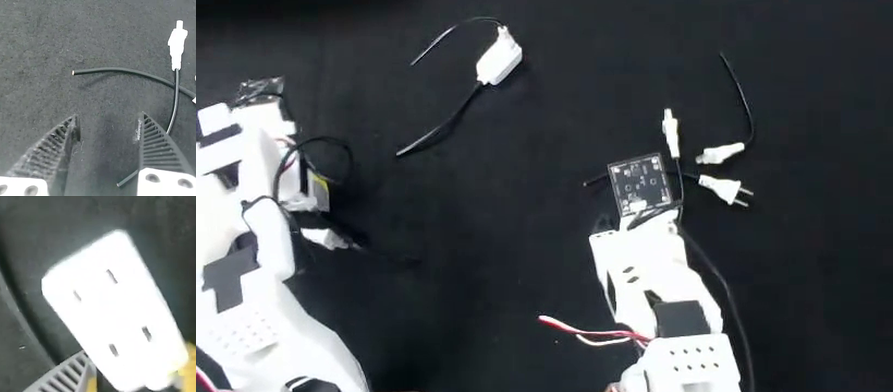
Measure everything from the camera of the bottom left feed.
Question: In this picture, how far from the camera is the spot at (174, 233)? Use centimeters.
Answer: 9.6 cm

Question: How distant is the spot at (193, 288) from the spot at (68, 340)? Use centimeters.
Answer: 4.8 cm

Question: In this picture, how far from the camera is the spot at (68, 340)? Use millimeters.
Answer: 112 mm

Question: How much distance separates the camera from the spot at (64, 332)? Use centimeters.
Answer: 11.2 cm

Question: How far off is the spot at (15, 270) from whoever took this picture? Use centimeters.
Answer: 10.5 cm

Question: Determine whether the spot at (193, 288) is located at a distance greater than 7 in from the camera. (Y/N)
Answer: N

